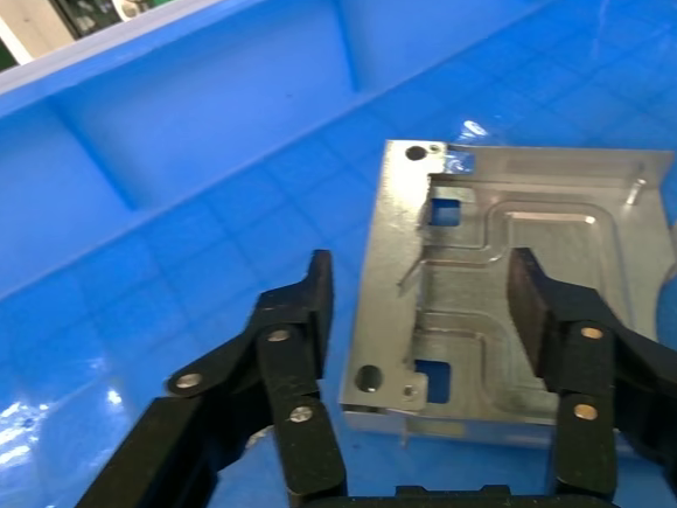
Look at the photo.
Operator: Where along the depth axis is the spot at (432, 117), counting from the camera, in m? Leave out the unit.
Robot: 0.277
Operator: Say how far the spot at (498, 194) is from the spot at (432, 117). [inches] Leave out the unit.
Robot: 3.3
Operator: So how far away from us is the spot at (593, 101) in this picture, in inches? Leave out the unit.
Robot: 10.4
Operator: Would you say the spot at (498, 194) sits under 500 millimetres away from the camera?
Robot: yes
